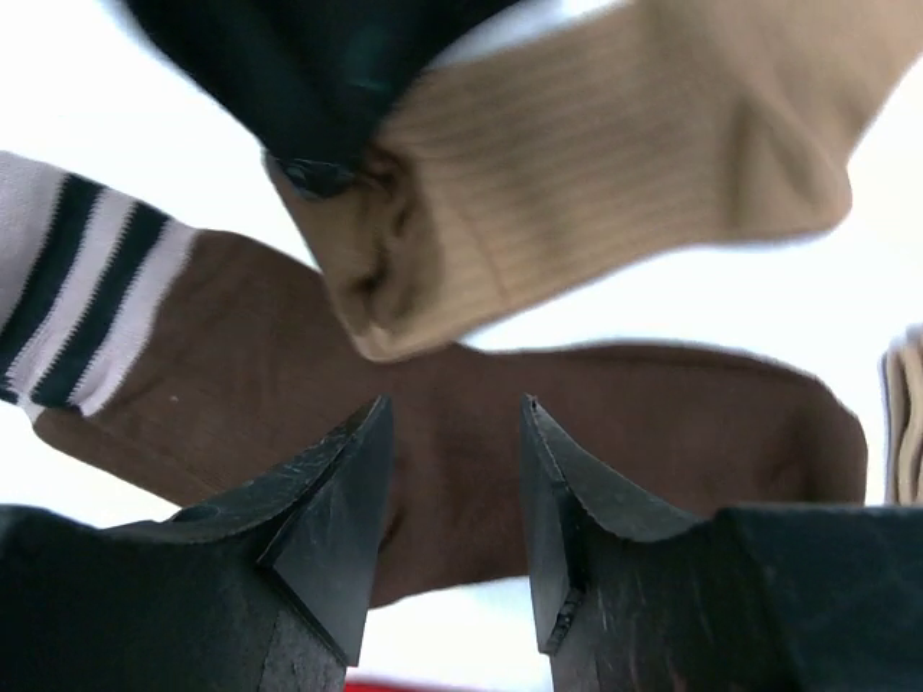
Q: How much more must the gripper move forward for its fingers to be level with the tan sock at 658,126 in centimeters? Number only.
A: 8.7
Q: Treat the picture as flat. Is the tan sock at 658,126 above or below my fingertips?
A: above
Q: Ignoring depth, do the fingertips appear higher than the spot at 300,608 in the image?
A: yes
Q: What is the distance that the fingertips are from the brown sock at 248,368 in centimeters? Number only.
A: 7.3
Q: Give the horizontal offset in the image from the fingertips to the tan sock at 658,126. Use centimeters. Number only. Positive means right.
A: 6.4
